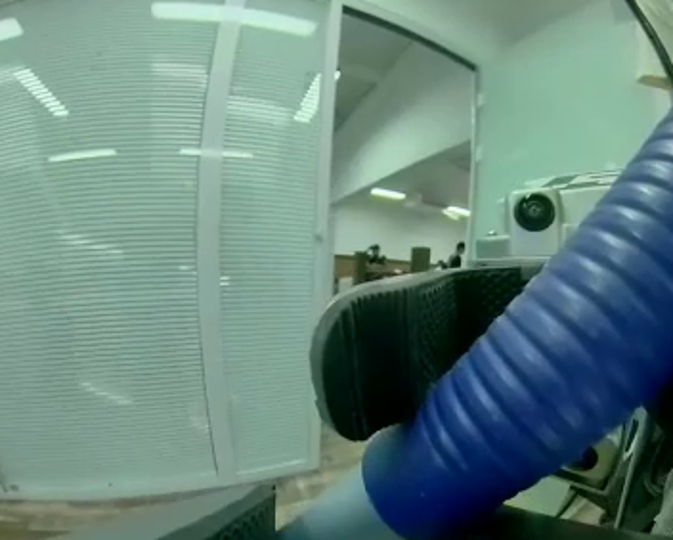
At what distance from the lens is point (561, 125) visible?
4.033 feet

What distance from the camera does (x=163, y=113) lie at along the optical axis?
108.7cm

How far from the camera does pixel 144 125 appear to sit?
3.473 feet

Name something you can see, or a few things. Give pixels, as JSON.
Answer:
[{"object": "blue handle", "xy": [622, 286]}]

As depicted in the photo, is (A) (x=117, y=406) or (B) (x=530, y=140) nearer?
(A) (x=117, y=406)

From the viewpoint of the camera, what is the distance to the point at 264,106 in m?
1.24

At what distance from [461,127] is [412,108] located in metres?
0.91

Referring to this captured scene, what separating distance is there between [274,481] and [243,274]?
3.503ft

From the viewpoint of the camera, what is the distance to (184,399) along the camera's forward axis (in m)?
1.11

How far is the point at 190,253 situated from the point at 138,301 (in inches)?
11.35

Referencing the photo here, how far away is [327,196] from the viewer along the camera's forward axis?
1356 millimetres

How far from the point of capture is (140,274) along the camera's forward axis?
1.06 meters

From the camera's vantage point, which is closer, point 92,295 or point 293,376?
point 92,295

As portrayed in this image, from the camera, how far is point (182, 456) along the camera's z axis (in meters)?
1.09

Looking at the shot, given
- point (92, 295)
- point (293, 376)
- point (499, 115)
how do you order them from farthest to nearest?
point (499, 115) > point (293, 376) > point (92, 295)

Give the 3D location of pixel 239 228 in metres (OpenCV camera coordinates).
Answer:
(-0.401, -0.181, 1.213)

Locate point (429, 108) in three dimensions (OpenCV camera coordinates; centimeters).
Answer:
(94.8, -174.8, 295.8)

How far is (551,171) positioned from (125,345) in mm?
2127
